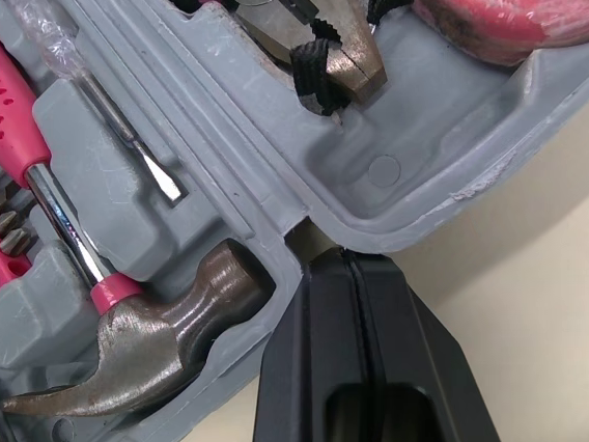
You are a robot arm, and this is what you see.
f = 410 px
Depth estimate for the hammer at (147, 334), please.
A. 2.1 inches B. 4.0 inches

B.

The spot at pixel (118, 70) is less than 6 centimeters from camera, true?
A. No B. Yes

A.

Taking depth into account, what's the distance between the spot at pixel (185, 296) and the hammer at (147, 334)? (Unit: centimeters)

1.3 centimeters

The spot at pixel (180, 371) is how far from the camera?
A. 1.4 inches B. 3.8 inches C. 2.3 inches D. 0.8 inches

B.

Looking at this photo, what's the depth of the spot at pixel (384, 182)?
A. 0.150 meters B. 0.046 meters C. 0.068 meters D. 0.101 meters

D.

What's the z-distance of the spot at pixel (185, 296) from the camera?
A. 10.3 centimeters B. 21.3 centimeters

A.

